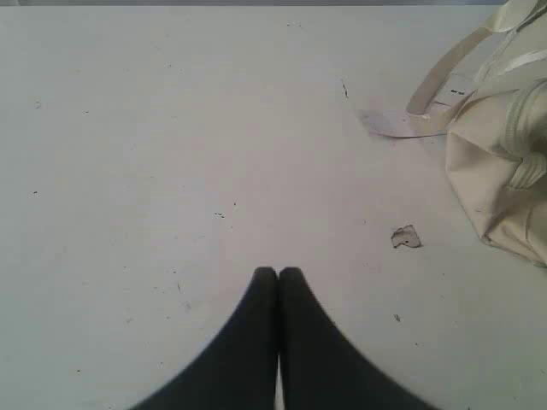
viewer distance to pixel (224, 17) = 62.4 centimetres
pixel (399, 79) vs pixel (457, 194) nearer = Pixel (457, 194)
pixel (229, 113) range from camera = 42.2 centimetres
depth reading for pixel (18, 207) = 31.5 centimetres
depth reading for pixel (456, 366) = 22.4 centimetres
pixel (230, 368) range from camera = 7.0 centimetres
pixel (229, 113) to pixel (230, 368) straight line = 36.8 centimetres
